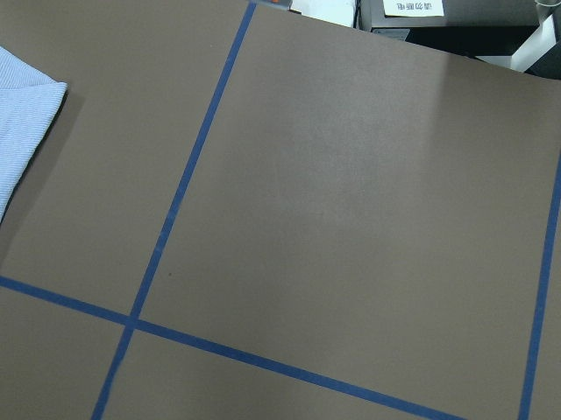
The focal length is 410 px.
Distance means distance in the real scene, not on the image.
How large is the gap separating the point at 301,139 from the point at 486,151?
21.0 cm

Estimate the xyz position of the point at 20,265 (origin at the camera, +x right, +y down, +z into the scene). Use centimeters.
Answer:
(-27.5, 6.0, 42.6)

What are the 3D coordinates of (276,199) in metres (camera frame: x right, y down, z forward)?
(-0.006, -0.010, 0.445)

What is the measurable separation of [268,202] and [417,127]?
19.3 centimetres

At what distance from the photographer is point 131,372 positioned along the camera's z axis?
0.402 m

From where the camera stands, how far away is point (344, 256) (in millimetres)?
431

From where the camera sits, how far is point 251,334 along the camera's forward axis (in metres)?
0.412

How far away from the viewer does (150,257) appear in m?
0.429

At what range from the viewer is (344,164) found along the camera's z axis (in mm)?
455

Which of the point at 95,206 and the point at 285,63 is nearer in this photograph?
the point at 95,206

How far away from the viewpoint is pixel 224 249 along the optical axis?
1.417 feet

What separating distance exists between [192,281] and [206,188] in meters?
0.102

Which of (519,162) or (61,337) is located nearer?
(61,337)

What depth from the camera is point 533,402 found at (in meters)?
0.399

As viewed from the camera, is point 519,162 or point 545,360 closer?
point 545,360

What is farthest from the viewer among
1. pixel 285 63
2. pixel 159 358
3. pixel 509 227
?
pixel 285 63

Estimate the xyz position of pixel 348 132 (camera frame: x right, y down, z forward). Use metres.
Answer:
(0.077, -0.087, 0.464)

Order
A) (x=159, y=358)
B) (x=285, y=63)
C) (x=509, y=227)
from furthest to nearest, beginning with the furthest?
(x=285, y=63) > (x=509, y=227) > (x=159, y=358)

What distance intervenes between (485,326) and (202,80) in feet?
1.352

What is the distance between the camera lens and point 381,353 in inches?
16.09

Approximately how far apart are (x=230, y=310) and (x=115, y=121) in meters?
0.253

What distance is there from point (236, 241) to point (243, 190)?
2.28 inches

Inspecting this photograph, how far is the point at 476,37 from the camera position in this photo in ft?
1.832
